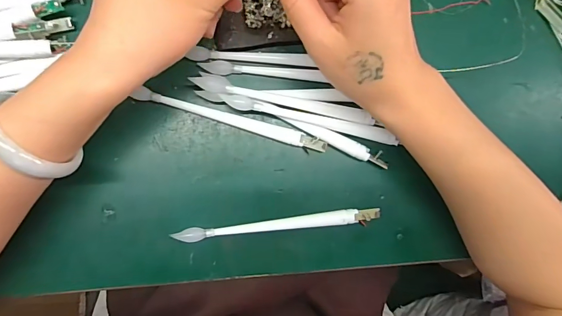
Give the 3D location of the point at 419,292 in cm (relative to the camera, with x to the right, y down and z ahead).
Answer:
(42.4, 41.2, 117.6)

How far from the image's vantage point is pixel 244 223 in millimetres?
303

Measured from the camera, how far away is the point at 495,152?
0.27 meters

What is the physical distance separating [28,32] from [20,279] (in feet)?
0.58

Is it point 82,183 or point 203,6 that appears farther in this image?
point 82,183

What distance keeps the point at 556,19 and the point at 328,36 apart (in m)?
0.24

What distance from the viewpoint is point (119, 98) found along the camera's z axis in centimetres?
21.4

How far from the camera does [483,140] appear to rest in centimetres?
26.9

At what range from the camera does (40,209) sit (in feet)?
0.92

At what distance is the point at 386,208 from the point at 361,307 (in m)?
0.22

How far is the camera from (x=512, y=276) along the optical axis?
28.1 cm

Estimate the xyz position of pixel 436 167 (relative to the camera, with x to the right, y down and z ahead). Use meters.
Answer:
(0.108, 0.006, 0.268)

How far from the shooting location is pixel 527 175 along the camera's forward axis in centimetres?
27.7

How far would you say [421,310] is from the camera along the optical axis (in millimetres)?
1127

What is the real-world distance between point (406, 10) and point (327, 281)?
353 millimetres

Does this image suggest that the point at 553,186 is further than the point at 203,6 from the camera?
Yes

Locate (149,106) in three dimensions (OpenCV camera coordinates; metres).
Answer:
(-0.100, -0.039, 0.293)

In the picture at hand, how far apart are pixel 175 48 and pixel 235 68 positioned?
82mm

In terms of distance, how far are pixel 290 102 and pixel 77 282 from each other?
212 mm

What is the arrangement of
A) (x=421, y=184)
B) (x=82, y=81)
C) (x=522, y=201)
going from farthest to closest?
(x=421, y=184) > (x=522, y=201) > (x=82, y=81)

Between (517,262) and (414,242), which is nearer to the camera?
(517,262)

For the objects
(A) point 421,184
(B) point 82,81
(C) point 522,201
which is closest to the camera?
(B) point 82,81

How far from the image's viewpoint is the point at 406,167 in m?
0.31
